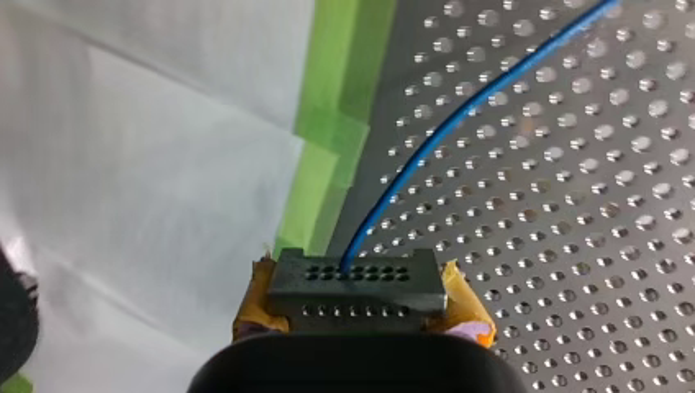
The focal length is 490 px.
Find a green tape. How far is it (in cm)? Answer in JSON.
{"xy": [351, 31], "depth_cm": 30.5}
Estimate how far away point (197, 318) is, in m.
0.439
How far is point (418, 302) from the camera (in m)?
0.117
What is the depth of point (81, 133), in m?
0.424
